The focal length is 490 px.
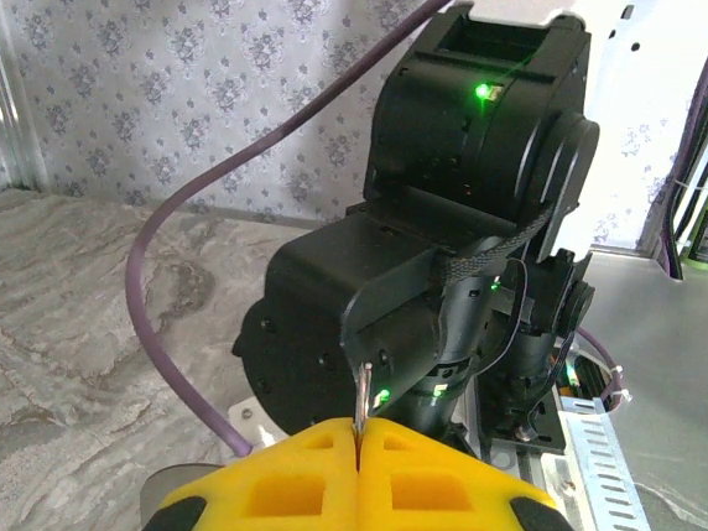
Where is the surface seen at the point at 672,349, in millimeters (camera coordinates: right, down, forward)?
(350, 92, 531)

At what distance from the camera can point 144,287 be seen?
21.88 inches

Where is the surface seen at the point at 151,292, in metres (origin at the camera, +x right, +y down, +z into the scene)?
(-0.231, 0.031, 0.550)

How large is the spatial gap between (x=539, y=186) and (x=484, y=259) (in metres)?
0.03

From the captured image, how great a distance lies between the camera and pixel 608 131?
343 millimetres

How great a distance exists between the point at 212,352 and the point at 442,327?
33.6 centimetres

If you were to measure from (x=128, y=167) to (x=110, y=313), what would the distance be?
384mm

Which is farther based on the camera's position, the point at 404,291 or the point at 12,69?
the point at 12,69

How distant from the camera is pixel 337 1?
63.8 cm

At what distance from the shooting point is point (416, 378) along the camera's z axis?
0.18 metres

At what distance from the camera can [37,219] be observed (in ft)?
2.22

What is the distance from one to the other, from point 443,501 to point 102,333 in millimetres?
490

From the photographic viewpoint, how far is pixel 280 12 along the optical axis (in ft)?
2.15

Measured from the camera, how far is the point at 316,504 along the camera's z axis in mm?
72

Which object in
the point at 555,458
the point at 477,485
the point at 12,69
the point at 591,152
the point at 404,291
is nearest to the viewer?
the point at 477,485

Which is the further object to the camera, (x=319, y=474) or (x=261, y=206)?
(x=261, y=206)

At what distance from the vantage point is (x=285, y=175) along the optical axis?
2.520ft

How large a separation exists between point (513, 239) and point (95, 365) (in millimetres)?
411

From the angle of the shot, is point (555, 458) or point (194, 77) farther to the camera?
point (194, 77)

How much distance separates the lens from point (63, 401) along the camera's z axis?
40.6 centimetres

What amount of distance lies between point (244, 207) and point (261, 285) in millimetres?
269

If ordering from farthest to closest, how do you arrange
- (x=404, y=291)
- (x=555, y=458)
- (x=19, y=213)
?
1. (x=19, y=213)
2. (x=555, y=458)
3. (x=404, y=291)

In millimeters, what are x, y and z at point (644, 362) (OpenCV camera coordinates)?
(305, 101, 509)
